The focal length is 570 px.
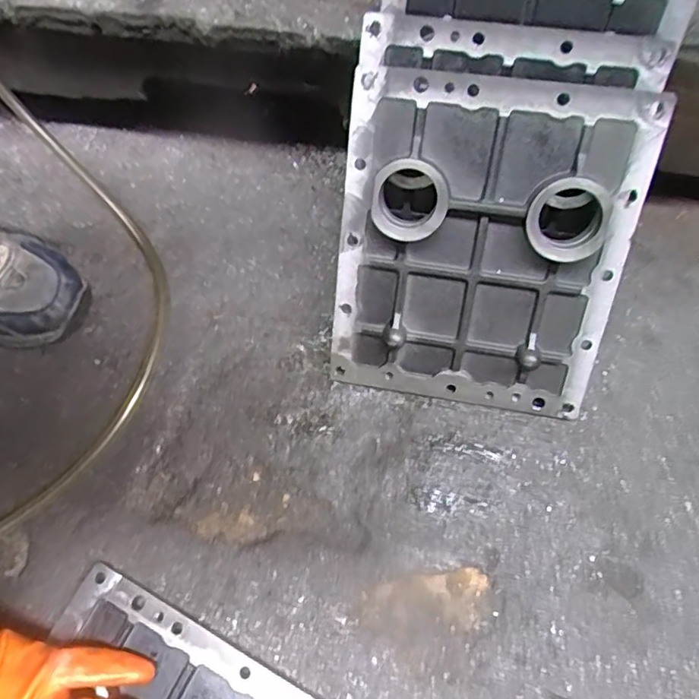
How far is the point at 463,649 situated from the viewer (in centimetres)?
43.7

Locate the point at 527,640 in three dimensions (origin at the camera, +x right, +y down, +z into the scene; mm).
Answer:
(137, 223, 437)

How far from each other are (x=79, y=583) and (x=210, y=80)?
461mm

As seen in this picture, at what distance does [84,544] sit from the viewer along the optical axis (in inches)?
18.78

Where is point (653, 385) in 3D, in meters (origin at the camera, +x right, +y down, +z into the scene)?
(0.289, 0.034, 0.541)

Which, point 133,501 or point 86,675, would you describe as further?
point 133,501

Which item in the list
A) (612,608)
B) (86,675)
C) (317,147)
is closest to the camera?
(86,675)

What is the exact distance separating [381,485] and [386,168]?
26.4 cm

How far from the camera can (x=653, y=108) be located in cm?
38.9

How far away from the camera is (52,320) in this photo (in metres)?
0.53

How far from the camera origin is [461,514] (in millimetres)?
476

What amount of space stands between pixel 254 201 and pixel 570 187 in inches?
13.06

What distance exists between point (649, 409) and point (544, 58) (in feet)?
1.04

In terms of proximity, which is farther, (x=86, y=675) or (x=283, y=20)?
(x=283, y=20)

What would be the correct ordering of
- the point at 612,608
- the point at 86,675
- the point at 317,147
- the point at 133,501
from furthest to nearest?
the point at 317,147, the point at 133,501, the point at 612,608, the point at 86,675

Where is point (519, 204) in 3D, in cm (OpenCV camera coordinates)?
(13.2, -11.2, 44.1)

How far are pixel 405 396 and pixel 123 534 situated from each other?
0.27 metres

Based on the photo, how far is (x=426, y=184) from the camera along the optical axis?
0.45 meters

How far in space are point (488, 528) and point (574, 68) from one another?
36.3cm

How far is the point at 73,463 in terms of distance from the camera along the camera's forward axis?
1.661ft

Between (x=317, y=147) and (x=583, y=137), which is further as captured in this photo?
(x=317, y=147)

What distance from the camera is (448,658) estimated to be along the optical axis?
43.4 centimetres

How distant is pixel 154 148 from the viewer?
0.64m
